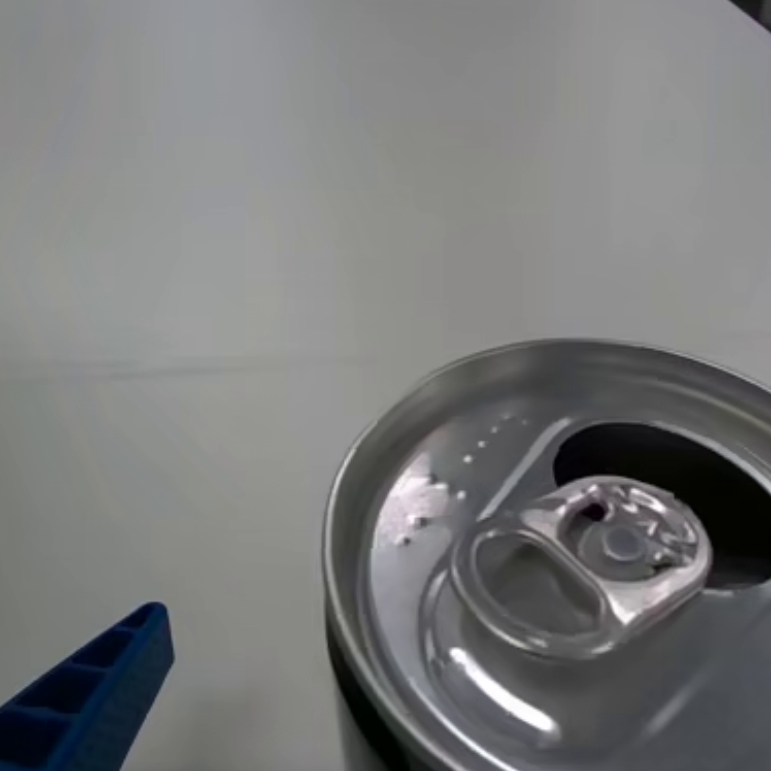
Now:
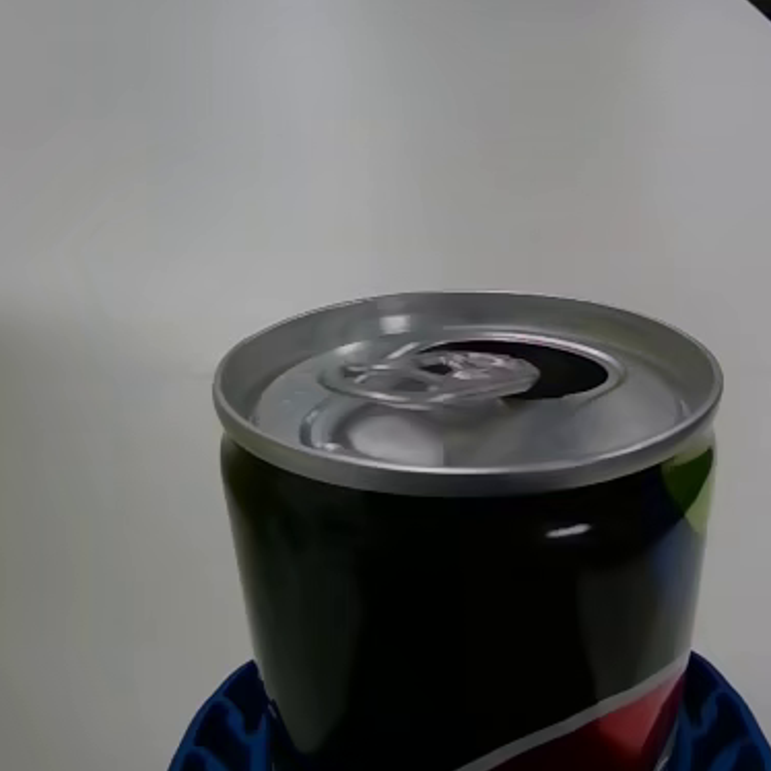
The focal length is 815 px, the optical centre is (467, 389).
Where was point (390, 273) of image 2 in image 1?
[337, 255]
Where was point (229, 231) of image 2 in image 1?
[152, 220]
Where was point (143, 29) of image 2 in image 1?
[39, 10]
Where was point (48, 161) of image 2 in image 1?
out of view
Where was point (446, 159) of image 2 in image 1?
[386, 133]
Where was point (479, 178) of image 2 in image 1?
[424, 150]
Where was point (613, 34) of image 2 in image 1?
out of view
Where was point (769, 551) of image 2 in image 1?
out of view
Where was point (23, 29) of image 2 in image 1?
out of view
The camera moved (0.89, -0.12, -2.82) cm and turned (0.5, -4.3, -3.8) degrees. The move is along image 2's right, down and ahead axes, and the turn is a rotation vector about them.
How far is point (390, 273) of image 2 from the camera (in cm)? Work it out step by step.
Same point in image 1: (337, 255)
Lens distortion: small
Without the rotation = (337, 255) rotated by (-0.5, 4.3, 3.8) degrees = (408, 257)
Shift in x = 408 − 390 = 18 px
Pixels from centre = 408 − 467 = -59 px
Depth = (focal length × move right − pixels from centre × move ahead) ÷ shift = (815 × 0.89 − (-59) × (-2.82)) ÷ 18 = (725.35 − 166.38) ÷ 18 = 558.97 ÷ 18 = 31.1 cm
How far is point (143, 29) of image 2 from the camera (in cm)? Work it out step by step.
Same point in image 1: (39, 10)
Lens distortion: too large to triangulate
Depth ≈ 49.7 cm
